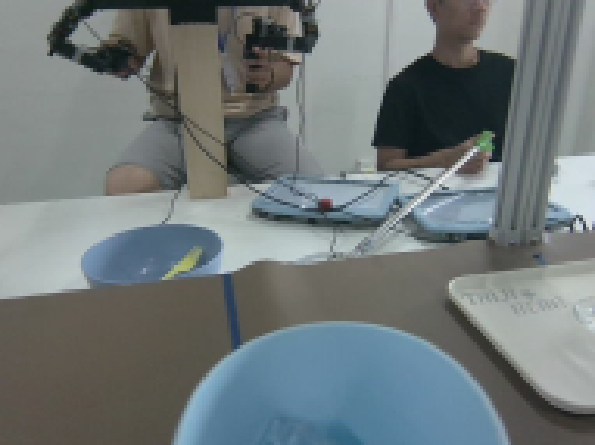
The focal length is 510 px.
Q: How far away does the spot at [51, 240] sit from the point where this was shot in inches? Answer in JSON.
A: {"value_in": 39.5}
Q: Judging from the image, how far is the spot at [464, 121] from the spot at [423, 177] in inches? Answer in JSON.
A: {"value_in": 14.5}
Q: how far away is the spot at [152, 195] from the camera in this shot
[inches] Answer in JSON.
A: {"value_in": 48.8}
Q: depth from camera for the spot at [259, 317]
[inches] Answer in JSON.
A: {"value_in": 21.5}
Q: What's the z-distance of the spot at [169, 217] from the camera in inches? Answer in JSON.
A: {"value_in": 43.5}
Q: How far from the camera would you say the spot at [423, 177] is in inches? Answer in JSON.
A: {"value_in": 50.3}
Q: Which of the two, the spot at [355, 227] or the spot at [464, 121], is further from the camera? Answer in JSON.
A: {"value": "spot at [464, 121]"}
